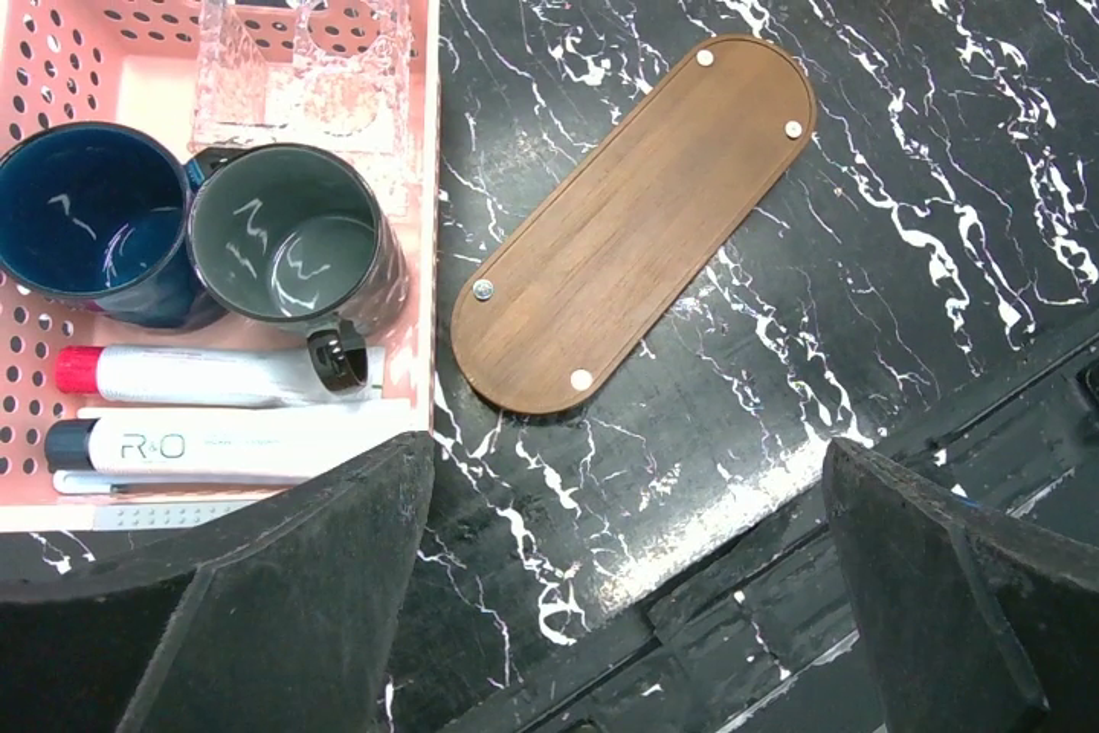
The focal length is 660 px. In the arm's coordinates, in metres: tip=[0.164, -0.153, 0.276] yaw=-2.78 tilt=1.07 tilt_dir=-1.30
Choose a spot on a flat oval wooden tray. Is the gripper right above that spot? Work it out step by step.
Flat oval wooden tray: at (634, 222)
Where the gripper would land: (560, 478)
Gap right in the image: about 0.041 m
Gap up in the image: about 0.159 m
Image right, in the arm's axes = (cos(yaw), sin(yaw)) = (cos(-2.78), sin(-2.78)) = (-0.935, -0.354)
Image up, in the arm's axes = (-sin(yaw), cos(yaw)) = (0.354, -0.935)
Move = gap right * image right + gap up * image up = 0.041 * (-0.935, -0.354) + 0.159 * (0.354, -0.935) = (0.018, -0.163) m
Goal = tip + move = (0.164, -0.153) + (0.018, -0.163) = (0.182, -0.316) m
Distance to move = sqrt(0.018^2 + (-0.163)^2) = 0.164 m
Lined up (within 0.02 m)? 0.164 >= 0.02, so no
